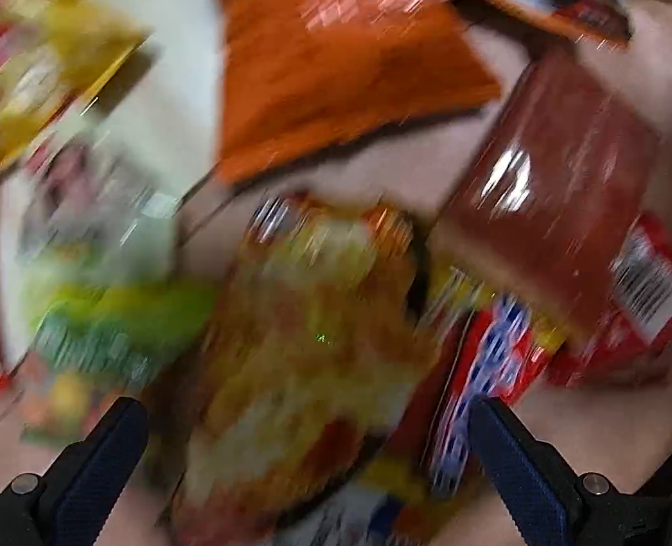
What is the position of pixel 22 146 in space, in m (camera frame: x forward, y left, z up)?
(0.136, 0.147, 0.062)

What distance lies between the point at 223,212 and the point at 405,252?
67mm

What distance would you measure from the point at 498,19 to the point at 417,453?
163 mm

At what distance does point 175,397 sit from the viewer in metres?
0.142

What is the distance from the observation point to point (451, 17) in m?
0.110

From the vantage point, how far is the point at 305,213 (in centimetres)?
13.6

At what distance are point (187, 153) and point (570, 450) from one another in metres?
0.201

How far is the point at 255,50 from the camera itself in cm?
12.3

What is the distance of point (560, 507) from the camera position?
6.0 cm

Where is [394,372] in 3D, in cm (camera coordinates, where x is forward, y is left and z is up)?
(12.1, -1.9, -3.1)

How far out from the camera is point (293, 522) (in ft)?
0.383

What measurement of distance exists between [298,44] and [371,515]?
0.160m

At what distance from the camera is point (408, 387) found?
119 millimetres

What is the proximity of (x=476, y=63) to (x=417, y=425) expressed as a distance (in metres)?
0.122

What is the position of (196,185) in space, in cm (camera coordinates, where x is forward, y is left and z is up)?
(14.0, 5.2, 3.3)

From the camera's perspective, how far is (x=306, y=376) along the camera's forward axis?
0.407ft

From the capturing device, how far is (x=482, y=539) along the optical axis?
141 mm

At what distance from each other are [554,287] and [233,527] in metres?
0.141
